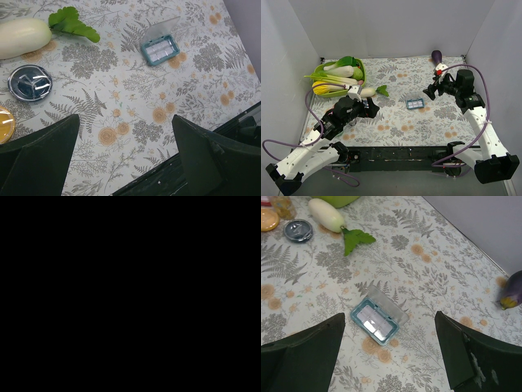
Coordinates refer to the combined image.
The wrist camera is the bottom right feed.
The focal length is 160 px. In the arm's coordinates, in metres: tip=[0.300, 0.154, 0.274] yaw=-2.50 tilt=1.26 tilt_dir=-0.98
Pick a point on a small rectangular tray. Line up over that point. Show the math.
Small rectangular tray: at (374, 322)
Where the gripper would land: (374, 343)
Offset right in the image ≈ -0.002 m
Offset up in the image ≈ 0.053 m
Image right, in the arm's axes = (cos(yaw), sin(yaw)) = (cos(-2.50), sin(-2.50)) = (-0.801, -0.598)
Image up, in the arm's axes = (-sin(yaw), cos(yaw)) = (0.598, -0.801)
Move = offset right × image right + offset up × image up = -0.002 × (-0.801, -0.598) + 0.053 × (0.598, -0.801) = (0.033, -0.041) m
Goal = tip + move = (0.300, 0.154) + (0.033, -0.041) = (0.333, 0.113) m
Distance to move = √(0.033² + (-0.041)²) = 0.053 m
Lined up before moving (within 0.02 m)? 0.053 ≥ 0.02, so no
